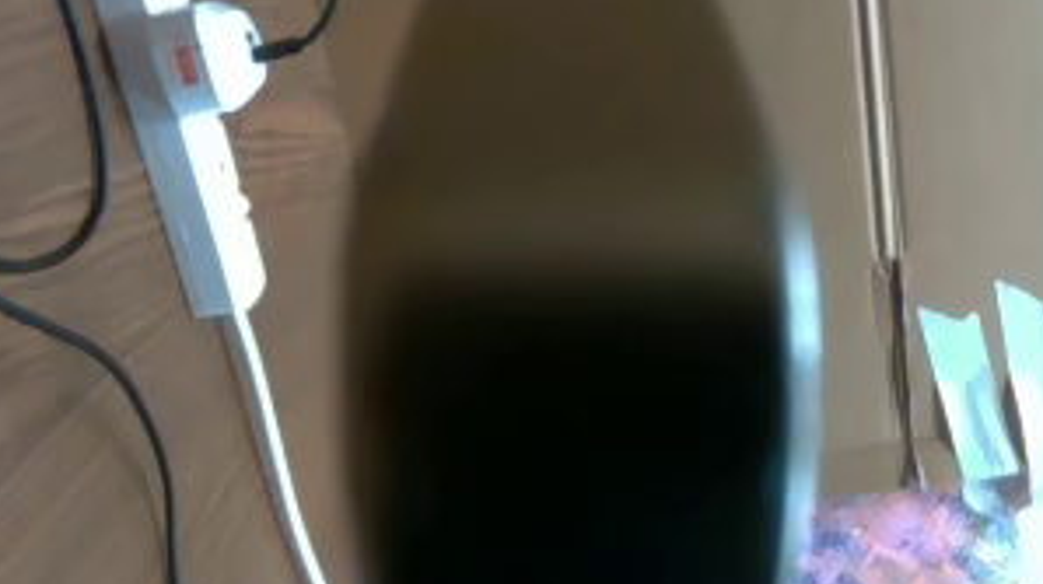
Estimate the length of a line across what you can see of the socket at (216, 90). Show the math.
Real span ≈ 6.6 cm
Edge pixels: (131, 116), (264, 76)
Span in the image = √((264 - 131)² + (116 - 76)²) = 139 px
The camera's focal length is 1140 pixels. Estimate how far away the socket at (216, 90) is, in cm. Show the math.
Distance = focal length · real span / span in the image = 1140 · 6.6 / 139 = 54.1 cm
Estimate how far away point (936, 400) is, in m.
1.033
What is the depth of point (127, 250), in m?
0.523
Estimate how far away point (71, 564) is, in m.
0.438
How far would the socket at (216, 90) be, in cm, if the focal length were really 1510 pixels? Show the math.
Distance = focal length · real span / span in the image = 1510 · 6.6 / 139 = 71.7 cm
